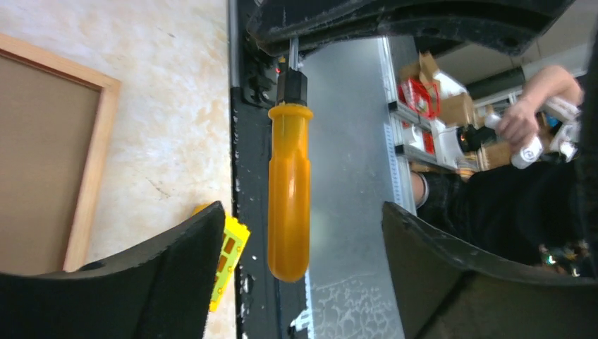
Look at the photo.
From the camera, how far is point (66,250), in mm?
About 253 mm
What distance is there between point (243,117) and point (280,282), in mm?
About 239 mm
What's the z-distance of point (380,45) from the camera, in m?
About 0.893 m
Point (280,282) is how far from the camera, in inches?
About 16.7 in
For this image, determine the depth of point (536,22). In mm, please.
About 115 mm
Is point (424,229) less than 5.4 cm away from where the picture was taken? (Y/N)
N
